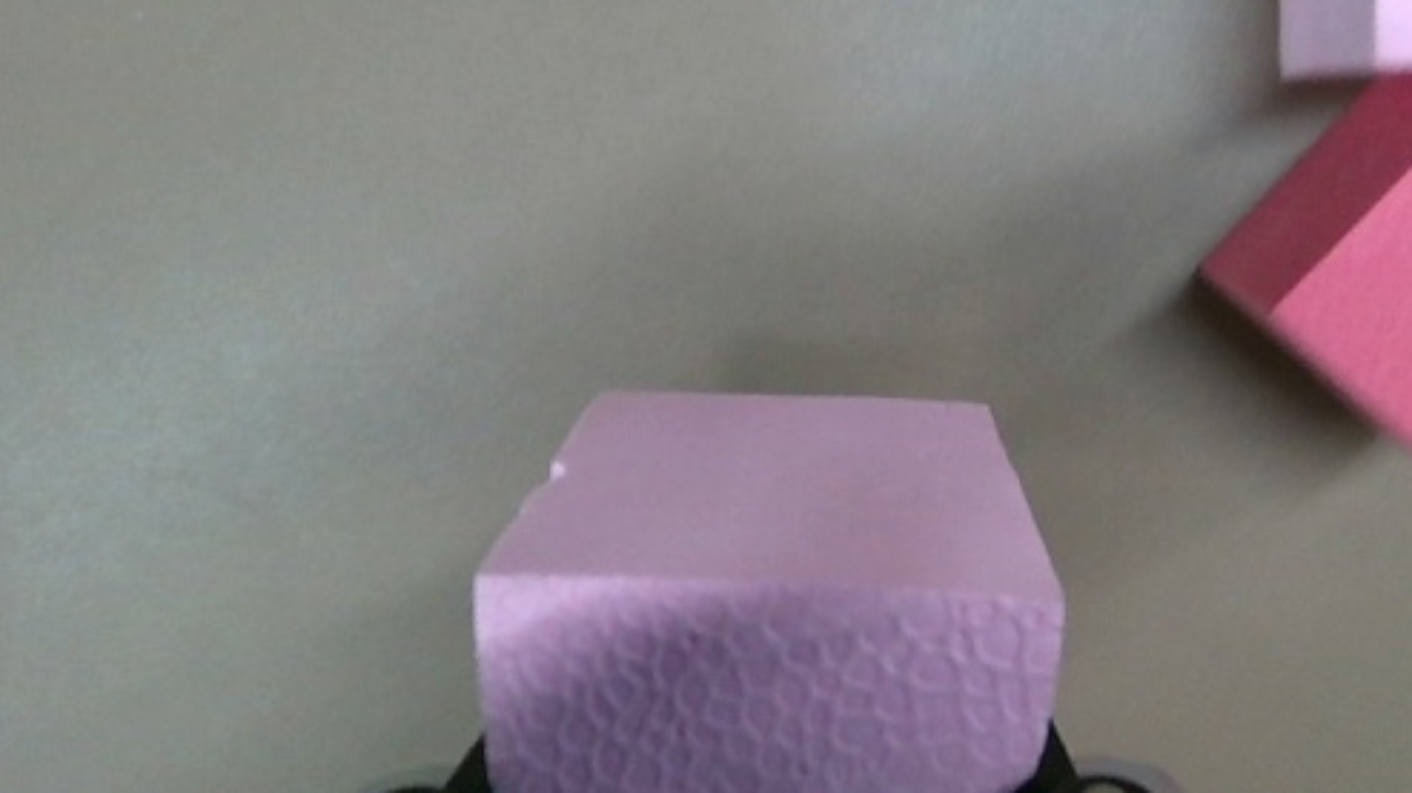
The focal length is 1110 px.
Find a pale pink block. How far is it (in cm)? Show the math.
Location: (769, 619)
Edges: (482, 699), (1057, 592)
Size in the image = √((1057 - 482)² + (699 - 592)²) = 585 px
Physical size ≈ 5.9 cm
Depth = focal length × physical size / size in the image = 1110 × 5.9 / 585 = 11.2 cm
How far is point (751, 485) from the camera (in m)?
0.133
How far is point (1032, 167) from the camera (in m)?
0.257
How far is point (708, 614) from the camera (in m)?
0.110
